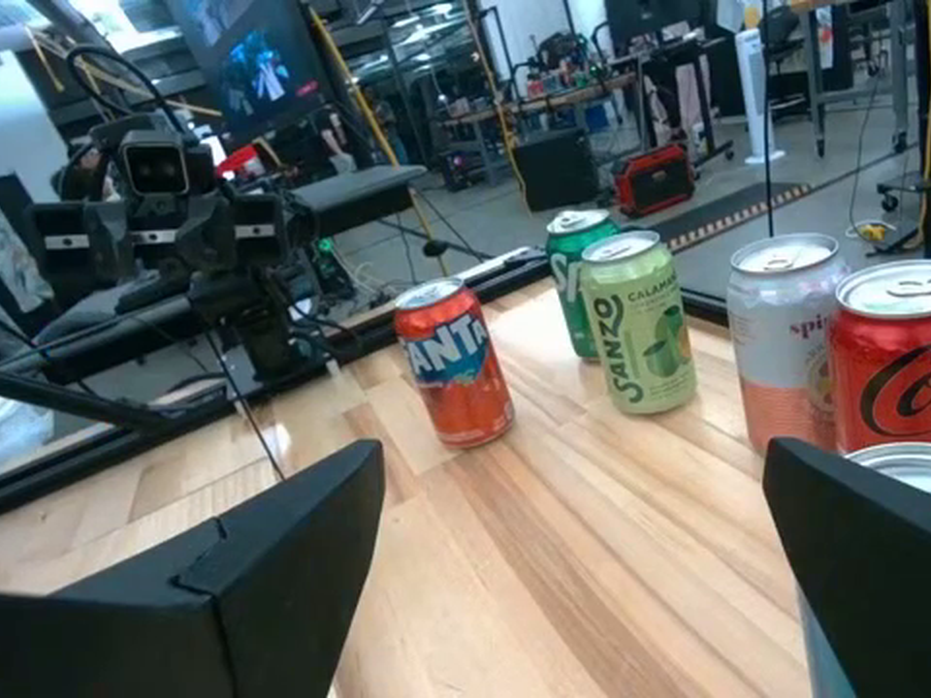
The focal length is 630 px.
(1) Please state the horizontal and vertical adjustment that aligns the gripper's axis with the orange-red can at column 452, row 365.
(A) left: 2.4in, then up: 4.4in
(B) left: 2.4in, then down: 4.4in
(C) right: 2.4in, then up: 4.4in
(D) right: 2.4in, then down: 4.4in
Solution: (B)
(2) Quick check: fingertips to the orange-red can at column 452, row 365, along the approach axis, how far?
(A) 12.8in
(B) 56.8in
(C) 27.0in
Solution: (A)
